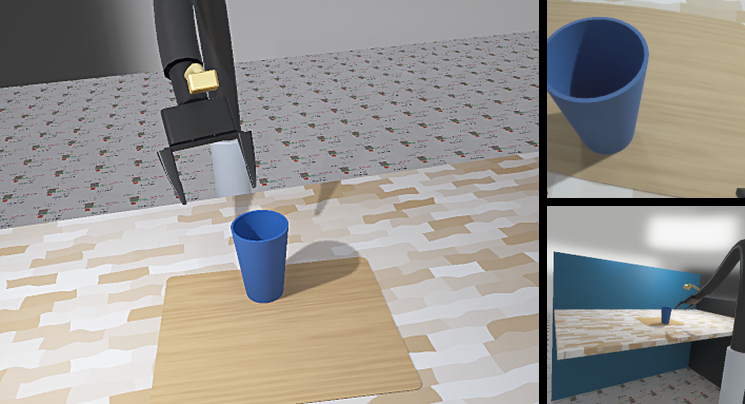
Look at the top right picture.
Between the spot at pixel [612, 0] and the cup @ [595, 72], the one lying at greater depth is the spot at pixel [612, 0].
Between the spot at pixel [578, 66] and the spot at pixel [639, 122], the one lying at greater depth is the spot at pixel [639, 122].
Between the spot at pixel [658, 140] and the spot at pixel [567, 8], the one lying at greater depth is the spot at pixel [567, 8].
